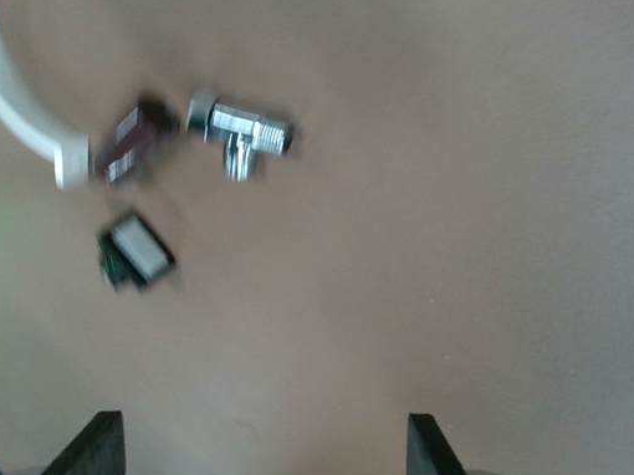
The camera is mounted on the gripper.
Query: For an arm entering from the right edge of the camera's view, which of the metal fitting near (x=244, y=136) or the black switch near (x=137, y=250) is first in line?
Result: the metal fitting
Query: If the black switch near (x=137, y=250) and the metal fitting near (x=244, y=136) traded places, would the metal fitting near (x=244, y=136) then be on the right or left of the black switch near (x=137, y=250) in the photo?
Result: left
